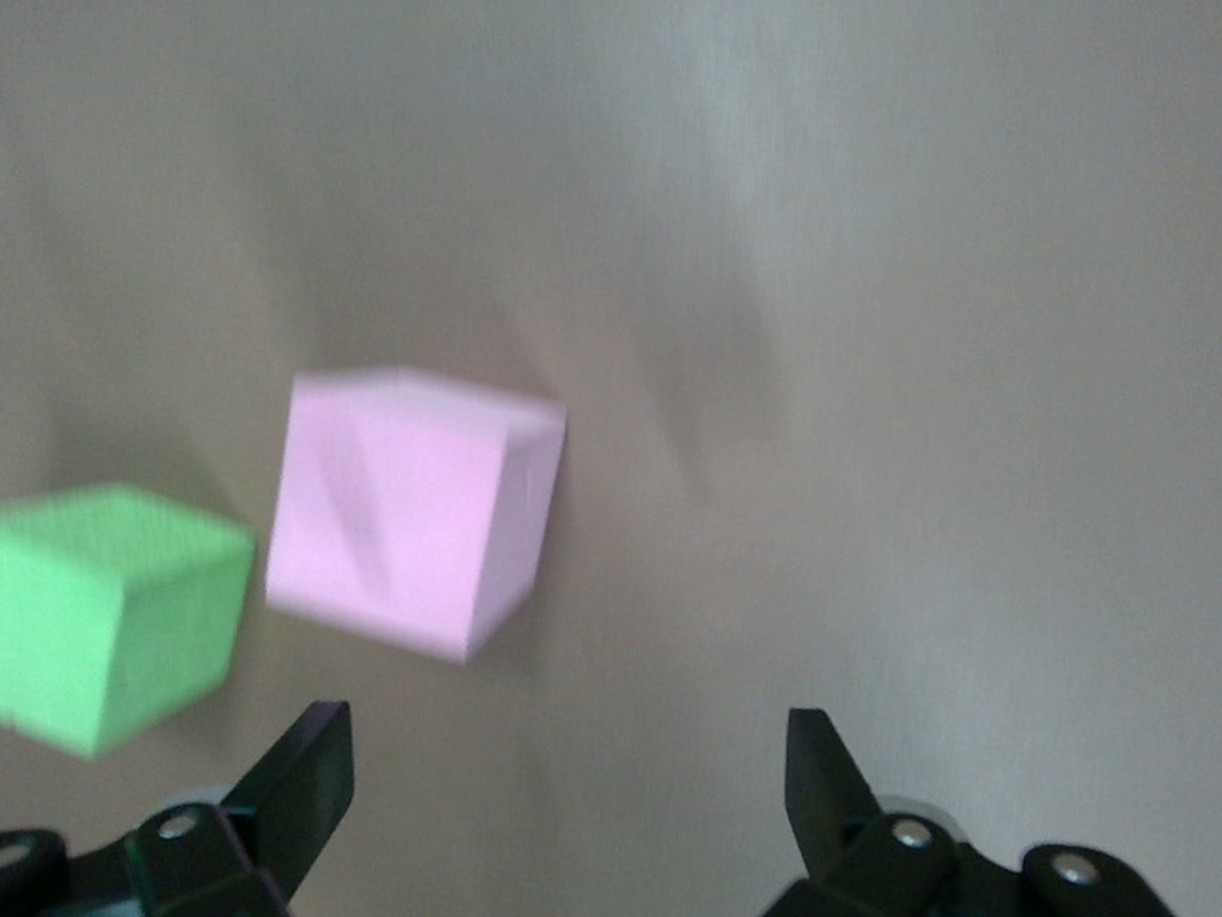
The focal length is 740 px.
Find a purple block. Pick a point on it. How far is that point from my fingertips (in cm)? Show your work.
Where the fingertips would meet: at (570, 746), depth ≈ 16.4 cm
Purple block: at (417, 478), depth ≈ 19.2 cm
Ahead = object depth - fingertip depth = 19.2 - 16.4 = 2.8 cm
Right of the fingertips ≈ -4.1 cm
Down from the fingertips ≈ -5.9 cm
Straight-line distance = sqrt(ahead^2 + right^2 + down^2) = sqrt(2.8^2 + (-4.1)^2 + (-5.9)^2) = 7.7 cm
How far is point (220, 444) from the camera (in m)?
0.27
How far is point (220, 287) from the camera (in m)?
0.26
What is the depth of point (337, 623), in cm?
27.5
